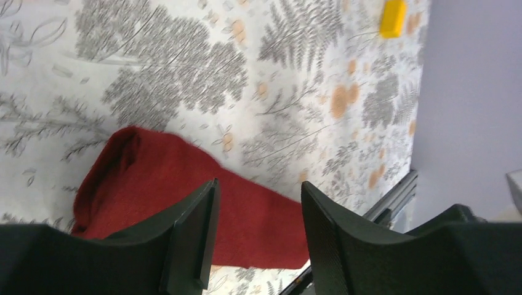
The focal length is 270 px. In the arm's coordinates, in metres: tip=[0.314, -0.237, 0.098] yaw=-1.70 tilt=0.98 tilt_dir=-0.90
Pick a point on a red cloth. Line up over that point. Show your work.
Red cloth: pixel (151, 168)
Where the gripper would land: (186, 158)
Gap right in the image ≈ -0.029 m
Gap up in the image ≈ -0.002 m
Image right, in the arm's axes = (cos(yaw), sin(yaw)) = (cos(-1.70), sin(-1.70)) = (-0.129, -0.992)
Image up, in the arm's axes = (-sin(yaw), cos(yaw)) = (0.992, -0.129)
Move = gap right × image right + gap up × image up = -0.029 × (-0.129, -0.992) + (-0.002) × (0.992, -0.129) = (0.002, 0.029) m
Goal = tip + move = (0.314, -0.237) + (0.002, 0.029) = (0.316, -0.208) m
Distance to move = √(0.002² + 0.029²) = 0.029 m
Lined up before the move (within 0.02 m)? 0.029 ≥ 0.02, so no
